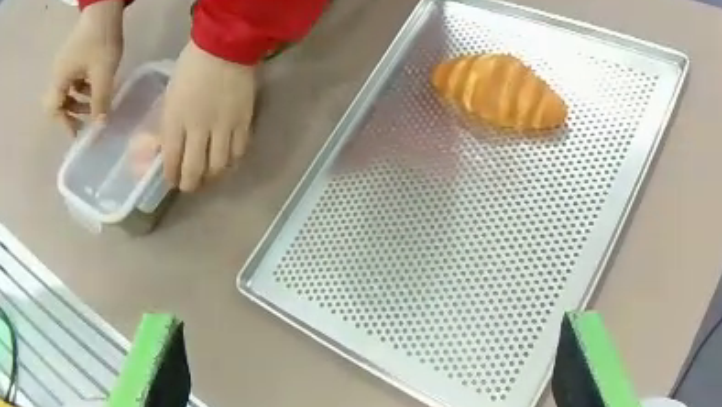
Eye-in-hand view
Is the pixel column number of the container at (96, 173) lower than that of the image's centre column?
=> Yes.
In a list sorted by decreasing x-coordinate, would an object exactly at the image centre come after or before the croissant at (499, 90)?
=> After.
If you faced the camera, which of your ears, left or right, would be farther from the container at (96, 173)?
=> Left.
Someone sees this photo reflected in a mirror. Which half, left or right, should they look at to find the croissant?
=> Left.
